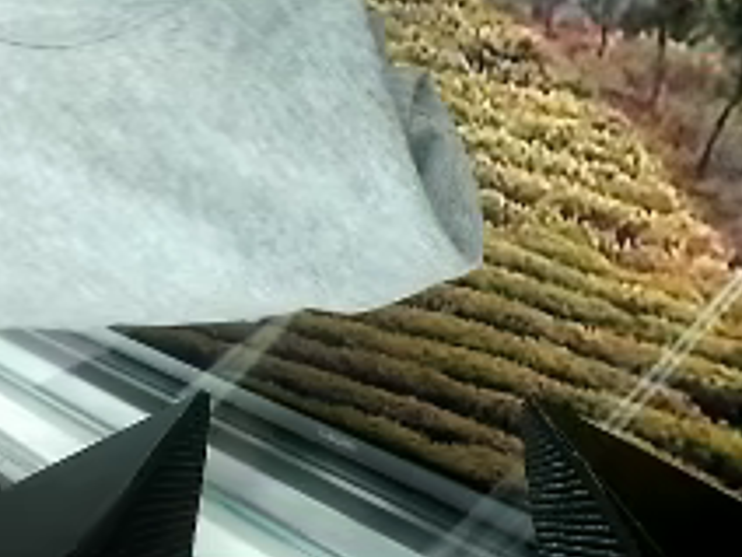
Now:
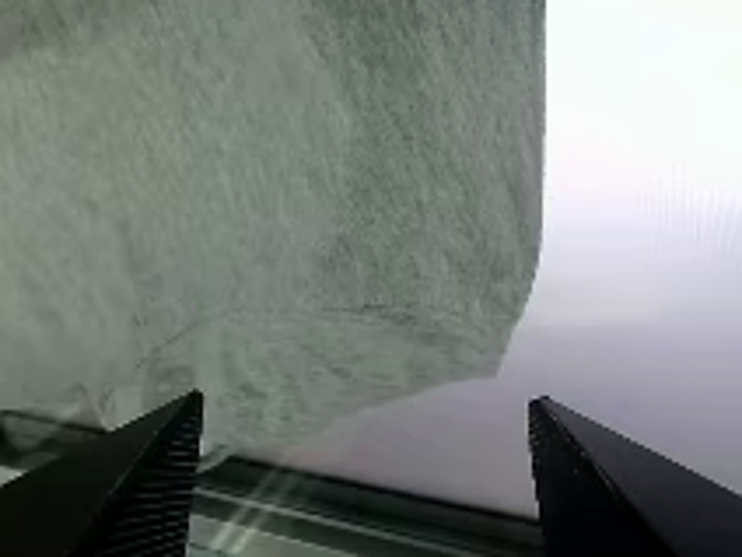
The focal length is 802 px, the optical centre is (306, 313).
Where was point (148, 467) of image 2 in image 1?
on the gripper
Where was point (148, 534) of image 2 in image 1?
on the gripper
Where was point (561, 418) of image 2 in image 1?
on the gripper
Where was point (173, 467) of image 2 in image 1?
on the gripper
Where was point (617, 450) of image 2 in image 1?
on the gripper
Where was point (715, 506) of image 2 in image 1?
on the gripper
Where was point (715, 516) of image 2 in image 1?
on the gripper
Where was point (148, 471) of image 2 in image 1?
on the gripper
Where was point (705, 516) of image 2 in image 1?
on the gripper
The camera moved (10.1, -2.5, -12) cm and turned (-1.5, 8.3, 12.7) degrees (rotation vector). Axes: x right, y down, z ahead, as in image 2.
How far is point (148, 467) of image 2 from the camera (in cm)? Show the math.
Same point in image 1: it moves with the camera, so can't triangulate
Depth ≈ 14.6 cm
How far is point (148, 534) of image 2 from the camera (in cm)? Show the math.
Same point in image 1: it moves with the camera, so can't triangulate
Depth ≈ 15.2 cm
